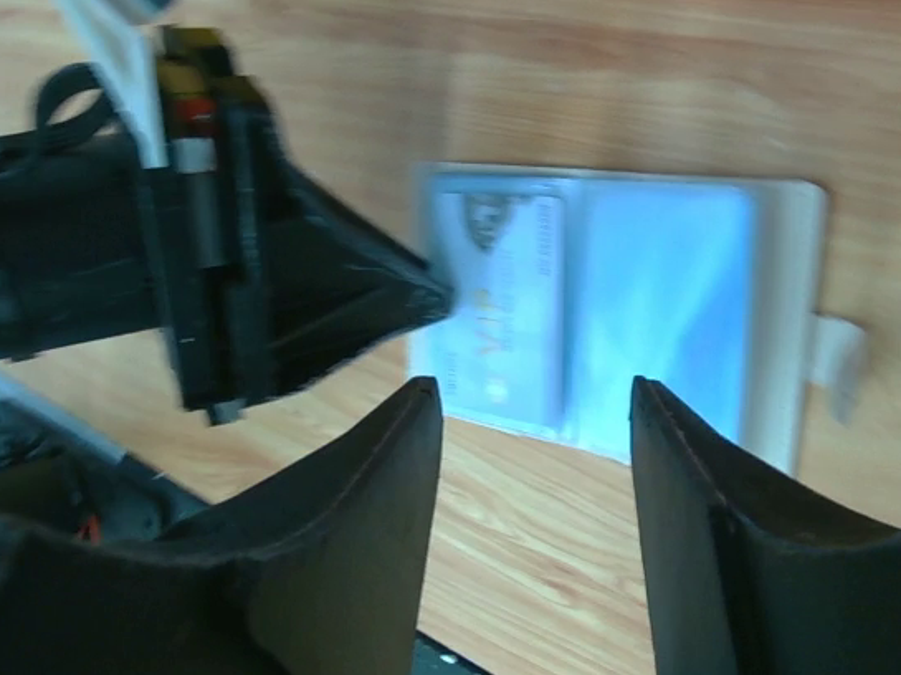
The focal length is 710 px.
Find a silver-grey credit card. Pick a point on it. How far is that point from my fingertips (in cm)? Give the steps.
Where the fingertips would meet: at (504, 396), depth ~ 14.9 cm
Silver-grey credit card: at (498, 338), depth ~ 27.7 cm
Ahead = object depth - fingertip depth = 27.7 - 14.9 = 12.8 cm
Right of the fingertips ~ -0.8 cm
Down from the fingertips ~ -0.7 cm
Distance = sqrt(ahead**2 + right**2 + down**2) = sqrt(12.8**2 + (-0.8)**2 + (-0.7)**2) = 12.8 cm
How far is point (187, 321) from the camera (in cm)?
19.2
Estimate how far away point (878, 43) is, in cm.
20.1
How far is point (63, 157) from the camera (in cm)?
18.2
